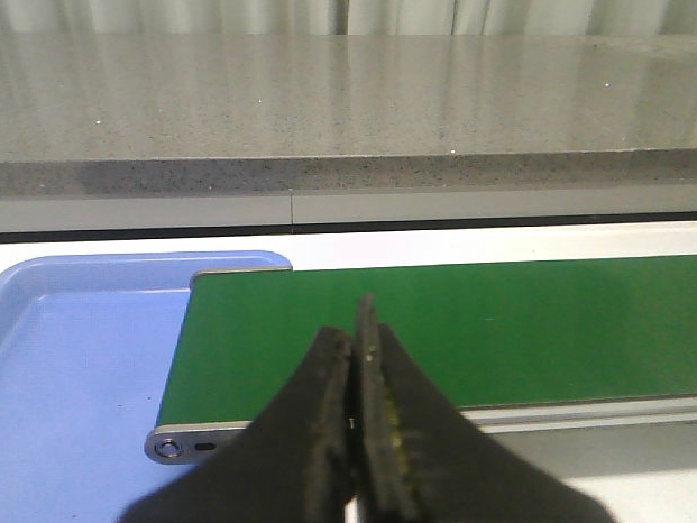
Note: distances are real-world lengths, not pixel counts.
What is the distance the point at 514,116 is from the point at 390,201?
0.637ft

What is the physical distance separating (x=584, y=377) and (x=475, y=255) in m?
0.247

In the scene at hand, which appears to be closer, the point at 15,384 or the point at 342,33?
the point at 15,384

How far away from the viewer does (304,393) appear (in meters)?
0.089

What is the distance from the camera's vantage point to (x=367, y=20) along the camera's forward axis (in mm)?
1067

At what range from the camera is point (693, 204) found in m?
0.634

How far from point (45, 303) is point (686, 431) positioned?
53.3cm

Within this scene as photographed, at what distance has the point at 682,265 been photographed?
43.4 centimetres

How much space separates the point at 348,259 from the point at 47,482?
1.051 feet

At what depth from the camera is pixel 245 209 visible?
0.601 meters

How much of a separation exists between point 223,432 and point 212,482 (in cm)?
26.5

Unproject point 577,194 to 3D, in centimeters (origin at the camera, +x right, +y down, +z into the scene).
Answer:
(25.5, -7.5, 61.2)

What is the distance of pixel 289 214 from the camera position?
60.8 centimetres

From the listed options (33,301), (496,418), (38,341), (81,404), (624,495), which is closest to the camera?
(496,418)

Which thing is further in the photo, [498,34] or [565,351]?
[498,34]

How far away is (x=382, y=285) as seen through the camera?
0.429m

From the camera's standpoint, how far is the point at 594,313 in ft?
1.309

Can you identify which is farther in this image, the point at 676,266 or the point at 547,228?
the point at 547,228

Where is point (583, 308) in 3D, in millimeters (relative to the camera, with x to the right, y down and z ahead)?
(171, 34, 404)

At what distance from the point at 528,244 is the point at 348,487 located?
0.551 meters

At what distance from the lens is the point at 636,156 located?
581 mm

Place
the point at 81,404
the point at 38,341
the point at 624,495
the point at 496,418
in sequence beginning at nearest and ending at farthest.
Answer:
the point at 496,418 < the point at 624,495 < the point at 81,404 < the point at 38,341

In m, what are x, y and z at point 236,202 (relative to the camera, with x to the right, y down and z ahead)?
(-0.122, -0.064, 0.596)
